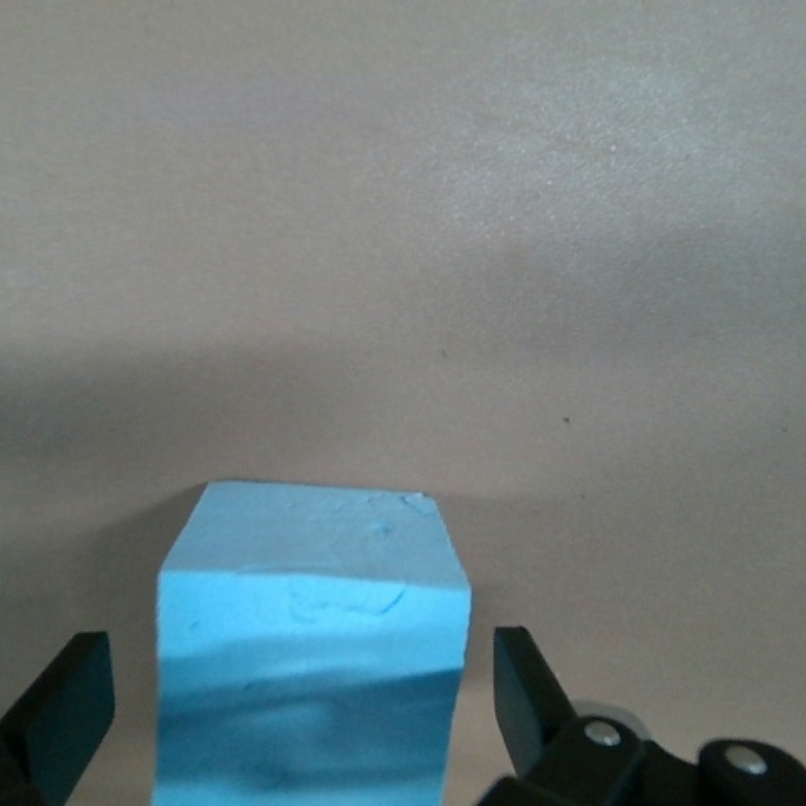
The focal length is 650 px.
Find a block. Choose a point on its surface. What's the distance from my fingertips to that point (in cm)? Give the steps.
Where the fingertips would meet: pixel (304, 642), depth ≈ 16.4 cm
Block: pixel (314, 603), depth ≈ 12.4 cm
Forward = object depth - fingertip depth = 12.4 - 16.4 = -4.0 cm
Right of the fingertips ≈ 0.5 cm
Down from the fingertips ≈ -2.2 cm
Distance = √(forward² + right² + down²) = √((-4.0)² + 0.5² + (-2.2)²) = 4.6 cm
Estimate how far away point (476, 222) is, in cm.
16.6
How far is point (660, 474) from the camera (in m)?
0.180
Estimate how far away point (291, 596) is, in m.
0.124
